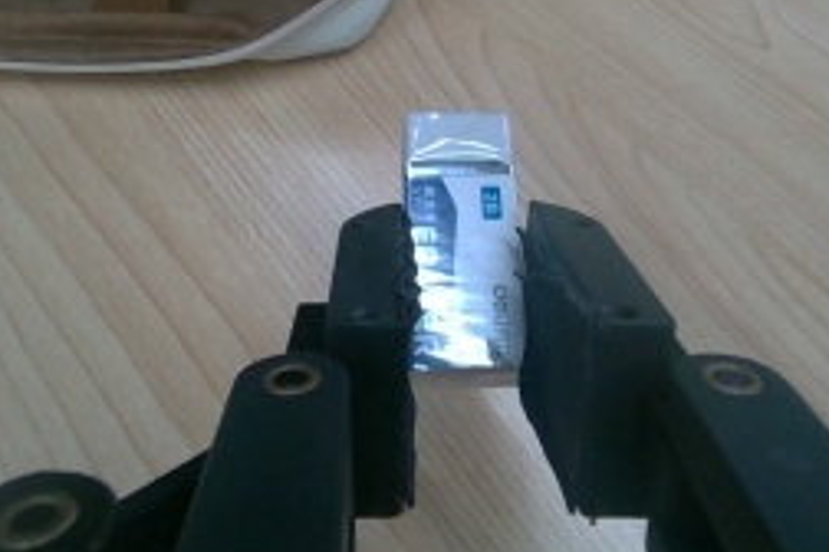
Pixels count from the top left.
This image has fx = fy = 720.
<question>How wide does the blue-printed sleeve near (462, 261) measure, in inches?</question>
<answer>0.5 inches</answer>
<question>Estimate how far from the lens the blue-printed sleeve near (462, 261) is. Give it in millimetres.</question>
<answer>90 millimetres</answer>
